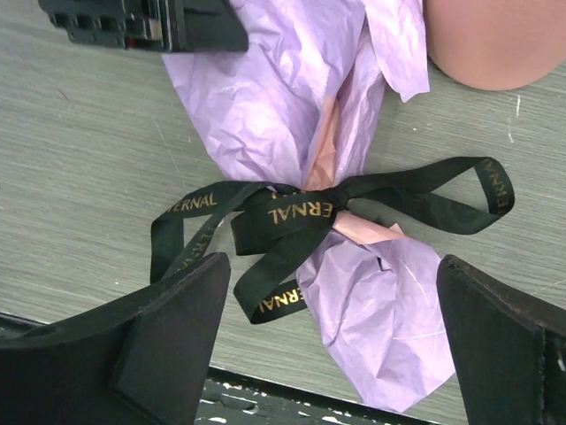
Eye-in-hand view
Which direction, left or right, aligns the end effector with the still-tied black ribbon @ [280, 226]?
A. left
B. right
A
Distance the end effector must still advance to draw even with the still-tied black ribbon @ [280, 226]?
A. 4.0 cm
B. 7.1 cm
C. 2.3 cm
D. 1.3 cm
B
